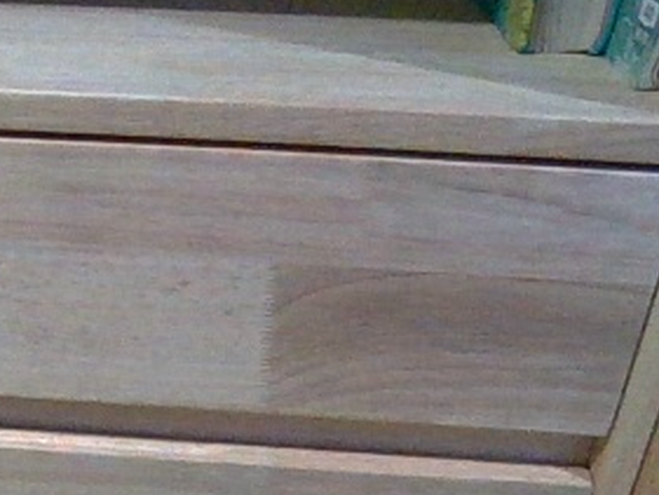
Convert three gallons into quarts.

12 quarts

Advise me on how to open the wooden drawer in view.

Hook the fingers into the recess along its lower edge and pull it gently straight out.

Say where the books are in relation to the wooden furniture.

On the wooden surface above the drawer

Estimate the distance between the camera and the drawer fronts located at x=52, y=261. I need it in mm. Answer in a sentence.

The distance from the camera to the drawer fronts located at x=52, y=261 is 411 millimetres.

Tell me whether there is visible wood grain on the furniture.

Yes, the wood grain is visible on the furniture.

